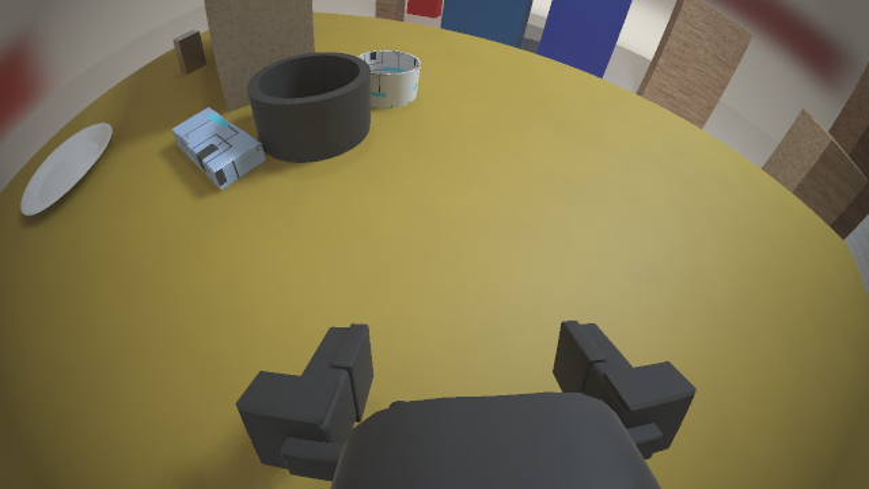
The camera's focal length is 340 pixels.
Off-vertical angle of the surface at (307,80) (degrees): 0
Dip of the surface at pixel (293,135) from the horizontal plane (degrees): 90
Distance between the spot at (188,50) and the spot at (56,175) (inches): 9
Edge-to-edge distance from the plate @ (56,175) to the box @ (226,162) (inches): 4
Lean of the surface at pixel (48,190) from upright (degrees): 90
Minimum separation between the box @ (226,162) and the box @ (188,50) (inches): 7
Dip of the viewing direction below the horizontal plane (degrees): 52
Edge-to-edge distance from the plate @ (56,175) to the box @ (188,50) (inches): 5
